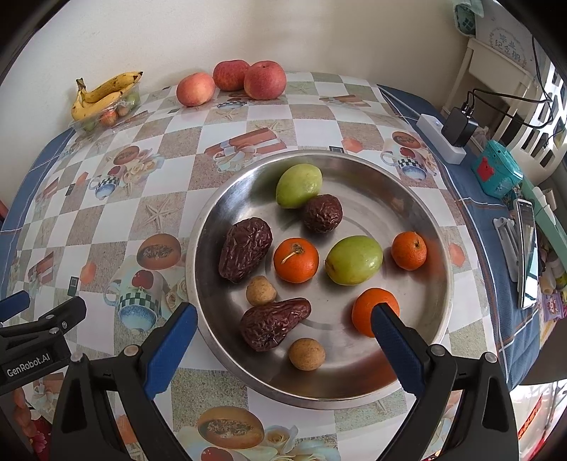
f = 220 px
(1) Work out which of the spot at pixel (177,415) and the spot at pixel (425,192) is closer to the camera.
A: the spot at pixel (177,415) B: the spot at pixel (425,192)
Solution: A
(2) Is the distance from the camera to the spot at pixel (297,344) smaller than the distance from the camera to the spot at pixel (183,214)?
A: No B: Yes
Solution: B
(3) Is the spot at pixel (242,413) further away from the camera than the spot at pixel (172,80)?
A: Yes B: No
Solution: B
(4) How far from the camera would you say the spot at pixel (251,353) is?
A: 29.2 cm B: 6.7 cm C: 14.0 cm
Solution: C
(5) Taking depth into account, what's the distance between the spot at pixel (172,80) and the spot at pixel (177,415)?
A: 61.4 cm B: 103.8 cm
Solution: A
